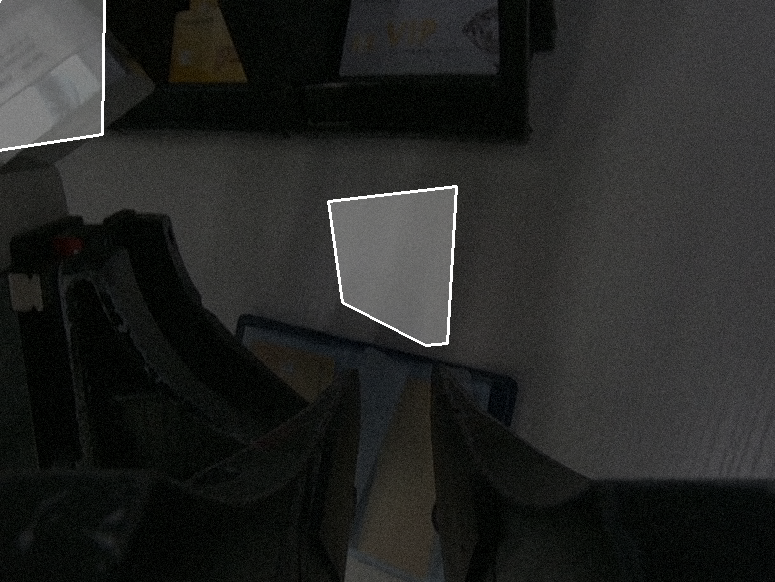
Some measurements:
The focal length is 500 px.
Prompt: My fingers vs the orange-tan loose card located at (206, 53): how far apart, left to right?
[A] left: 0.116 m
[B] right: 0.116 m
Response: [A] left: 0.116 m

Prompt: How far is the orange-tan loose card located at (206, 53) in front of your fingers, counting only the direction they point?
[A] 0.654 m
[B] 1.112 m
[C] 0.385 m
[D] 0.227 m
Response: [D] 0.227 m

